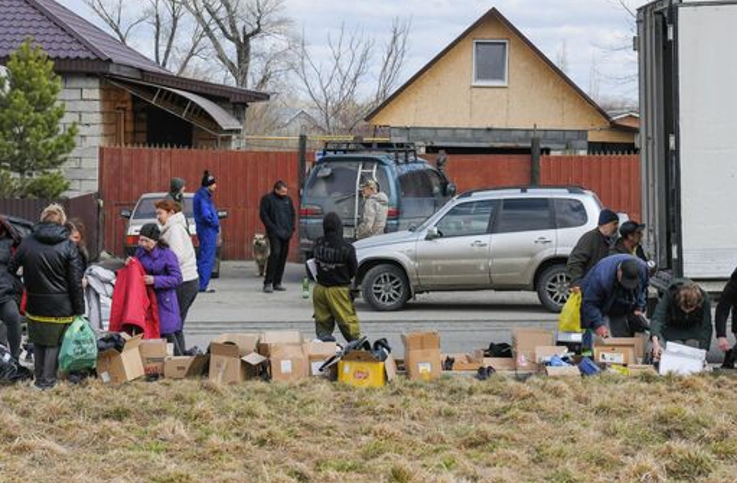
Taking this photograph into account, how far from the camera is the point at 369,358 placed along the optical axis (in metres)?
11.9

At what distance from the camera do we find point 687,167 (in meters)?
13.0

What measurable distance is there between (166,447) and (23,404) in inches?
66.6

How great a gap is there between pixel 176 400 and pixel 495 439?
2662 millimetres

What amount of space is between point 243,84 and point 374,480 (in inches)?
2115

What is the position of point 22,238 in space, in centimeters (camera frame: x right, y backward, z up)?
(-285, -1205, 2)

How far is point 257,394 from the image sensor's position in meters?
11.3

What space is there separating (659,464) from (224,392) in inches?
148

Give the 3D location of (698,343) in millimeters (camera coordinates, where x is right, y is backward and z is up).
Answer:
(2747, -12440, -850)

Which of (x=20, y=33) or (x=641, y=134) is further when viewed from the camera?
(x=20, y=33)

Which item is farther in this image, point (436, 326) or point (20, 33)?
point (20, 33)

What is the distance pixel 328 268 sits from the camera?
13151mm

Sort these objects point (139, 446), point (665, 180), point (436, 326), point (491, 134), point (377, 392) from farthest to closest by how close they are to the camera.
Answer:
point (491, 134)
point (436, 326)
point (665, 180)
point (377, 392)
point (139, 446)

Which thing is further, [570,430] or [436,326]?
[436,326]

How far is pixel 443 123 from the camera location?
42123 millimetres

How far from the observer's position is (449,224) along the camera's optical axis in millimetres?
19026

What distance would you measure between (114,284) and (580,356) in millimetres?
4104

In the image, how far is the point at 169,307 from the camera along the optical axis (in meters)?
12.9

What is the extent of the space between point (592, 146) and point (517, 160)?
15177 mm

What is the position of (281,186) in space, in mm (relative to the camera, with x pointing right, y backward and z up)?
(-1279, -21780, 810)

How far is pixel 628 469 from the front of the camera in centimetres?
872

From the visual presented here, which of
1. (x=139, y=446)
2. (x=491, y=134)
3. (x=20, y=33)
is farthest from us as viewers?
(x=491, y=134)

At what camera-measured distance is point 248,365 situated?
1202cm
